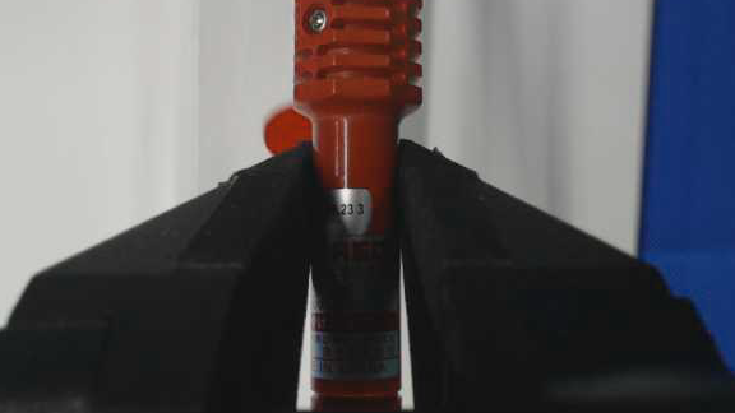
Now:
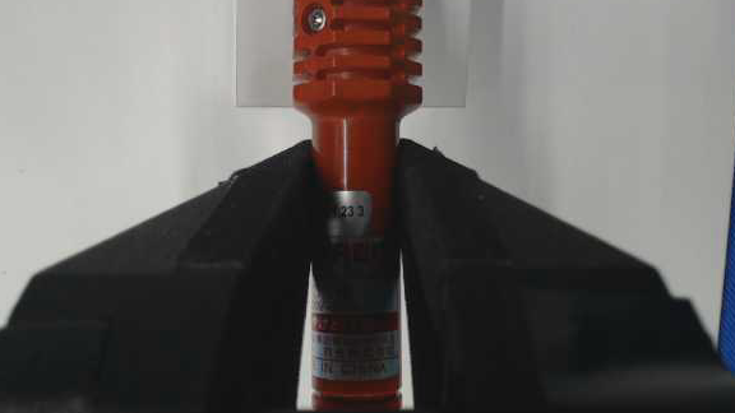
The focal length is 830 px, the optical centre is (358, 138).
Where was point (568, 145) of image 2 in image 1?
hidden
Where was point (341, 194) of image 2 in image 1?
moved
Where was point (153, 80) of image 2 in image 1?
hidden
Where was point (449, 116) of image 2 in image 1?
hidden
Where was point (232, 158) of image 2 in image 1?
hidden
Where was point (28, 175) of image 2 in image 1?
hidden
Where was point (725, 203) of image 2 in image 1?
hidden
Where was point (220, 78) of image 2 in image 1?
hidden
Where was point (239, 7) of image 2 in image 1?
hidden
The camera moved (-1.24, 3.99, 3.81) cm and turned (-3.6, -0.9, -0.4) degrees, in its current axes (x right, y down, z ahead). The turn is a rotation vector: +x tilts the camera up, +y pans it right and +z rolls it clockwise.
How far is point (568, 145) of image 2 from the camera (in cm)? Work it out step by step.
In image 1: hidden, so can't triangulate
Depth by eye ≈ 22.2 cm
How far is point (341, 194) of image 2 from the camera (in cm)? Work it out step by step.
In image 1: it moved, so can't triangulate
Depth by eye ≈ 14.8 cm
